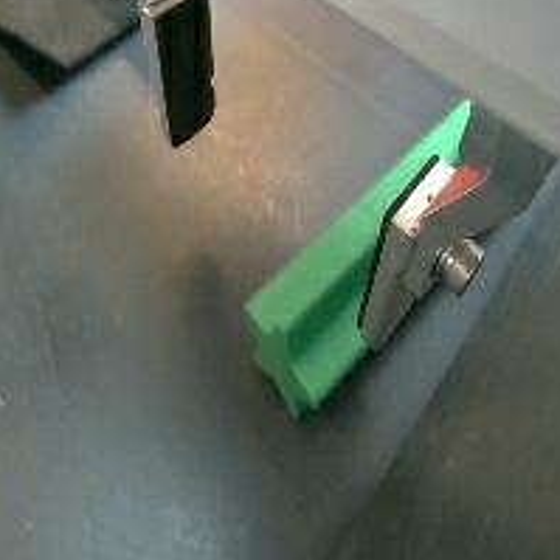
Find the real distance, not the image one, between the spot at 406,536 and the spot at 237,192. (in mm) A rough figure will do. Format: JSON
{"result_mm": 124}

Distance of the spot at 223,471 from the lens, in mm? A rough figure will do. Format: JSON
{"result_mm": 144}

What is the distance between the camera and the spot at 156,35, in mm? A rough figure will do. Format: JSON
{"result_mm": 145}

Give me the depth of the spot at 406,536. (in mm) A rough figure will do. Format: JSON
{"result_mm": 120}

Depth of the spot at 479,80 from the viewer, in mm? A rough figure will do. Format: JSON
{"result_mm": 69}

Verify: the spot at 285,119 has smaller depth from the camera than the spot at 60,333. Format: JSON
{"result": false}

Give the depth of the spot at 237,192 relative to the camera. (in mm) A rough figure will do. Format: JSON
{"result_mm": 197}

